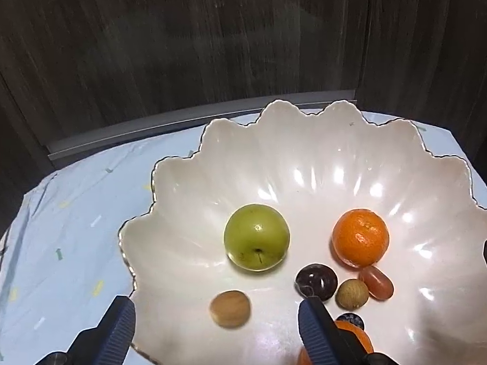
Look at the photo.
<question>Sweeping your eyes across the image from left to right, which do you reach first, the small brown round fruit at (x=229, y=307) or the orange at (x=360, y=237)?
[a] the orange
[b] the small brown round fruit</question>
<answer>b</answer>
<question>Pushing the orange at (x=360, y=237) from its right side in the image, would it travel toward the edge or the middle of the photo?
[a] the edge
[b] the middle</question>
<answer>b</answer>
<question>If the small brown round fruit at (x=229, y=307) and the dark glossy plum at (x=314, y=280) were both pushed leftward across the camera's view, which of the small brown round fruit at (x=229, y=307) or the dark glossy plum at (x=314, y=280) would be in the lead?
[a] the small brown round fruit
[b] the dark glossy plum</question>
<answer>a</answer>
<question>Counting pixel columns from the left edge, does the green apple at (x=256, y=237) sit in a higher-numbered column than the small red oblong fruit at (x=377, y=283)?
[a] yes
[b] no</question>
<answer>b</answer>
